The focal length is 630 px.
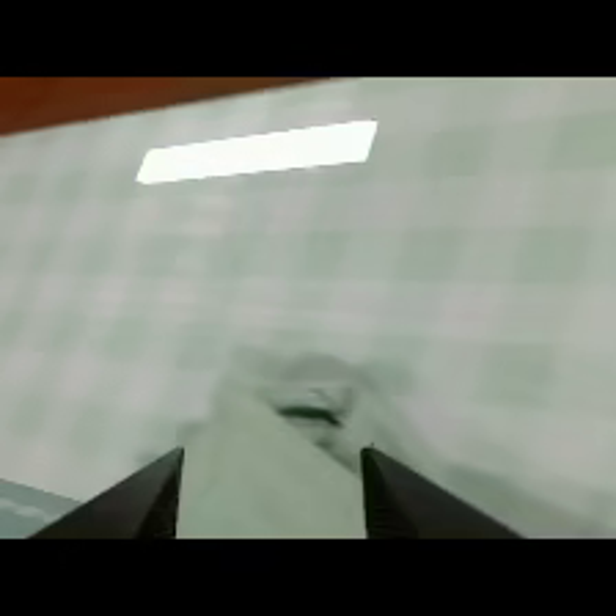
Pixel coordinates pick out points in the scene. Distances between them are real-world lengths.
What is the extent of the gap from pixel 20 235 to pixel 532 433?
52.8cm

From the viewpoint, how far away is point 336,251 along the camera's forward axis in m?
0.448

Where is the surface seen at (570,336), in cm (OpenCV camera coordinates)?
(16.9, -0.4, 35.2)

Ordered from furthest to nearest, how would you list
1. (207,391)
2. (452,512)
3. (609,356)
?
1. (207,391)
2. (609,356)
3. (452,512)

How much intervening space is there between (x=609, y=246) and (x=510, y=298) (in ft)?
0.192

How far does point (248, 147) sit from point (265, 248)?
0.336ft

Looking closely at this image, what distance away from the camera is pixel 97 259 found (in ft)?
1.896

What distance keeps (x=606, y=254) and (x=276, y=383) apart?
0.711 ft

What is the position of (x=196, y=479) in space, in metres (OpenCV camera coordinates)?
(-0.049, 0.095, 0.439)

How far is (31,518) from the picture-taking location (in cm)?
51.9

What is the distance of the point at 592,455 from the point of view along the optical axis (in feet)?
1.081

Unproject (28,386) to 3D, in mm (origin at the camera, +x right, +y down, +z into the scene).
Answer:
(-215, 39, 571)

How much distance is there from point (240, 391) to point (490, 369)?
17.1cm

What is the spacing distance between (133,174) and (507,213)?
34.9cm

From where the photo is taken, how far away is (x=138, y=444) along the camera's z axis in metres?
0.485

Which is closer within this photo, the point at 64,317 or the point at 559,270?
the point at 559,270

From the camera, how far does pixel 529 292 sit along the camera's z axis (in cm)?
37.1

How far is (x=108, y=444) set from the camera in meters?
0.501

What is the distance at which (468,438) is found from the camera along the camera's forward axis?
363mm

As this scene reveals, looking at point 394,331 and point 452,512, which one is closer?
point 452,512

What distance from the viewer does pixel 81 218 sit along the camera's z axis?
2.003ft

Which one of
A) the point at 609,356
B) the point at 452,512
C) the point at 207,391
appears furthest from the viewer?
the point at 207,391

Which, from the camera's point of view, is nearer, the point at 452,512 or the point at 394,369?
the point at 452,512
